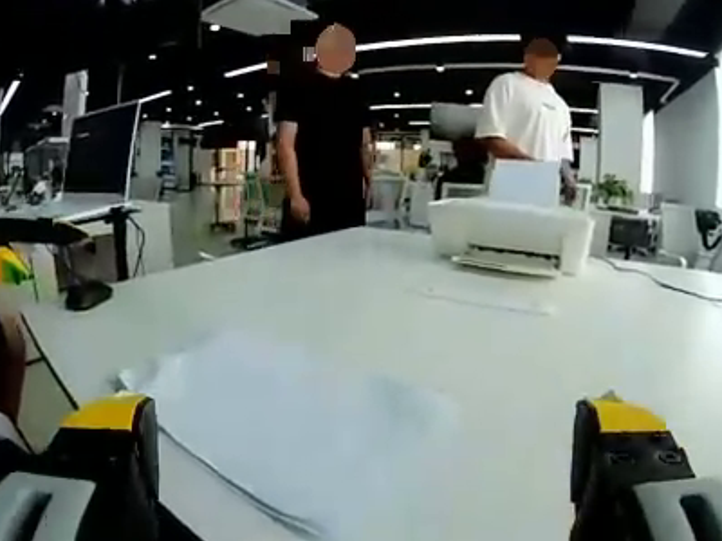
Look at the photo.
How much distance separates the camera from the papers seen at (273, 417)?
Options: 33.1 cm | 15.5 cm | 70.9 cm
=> 33.1 cm
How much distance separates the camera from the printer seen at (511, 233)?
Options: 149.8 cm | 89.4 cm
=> 89.4 cm
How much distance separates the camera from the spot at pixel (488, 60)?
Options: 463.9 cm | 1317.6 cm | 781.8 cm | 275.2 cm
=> 463.9 cm
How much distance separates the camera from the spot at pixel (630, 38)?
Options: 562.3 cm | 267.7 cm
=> 267.7 cm
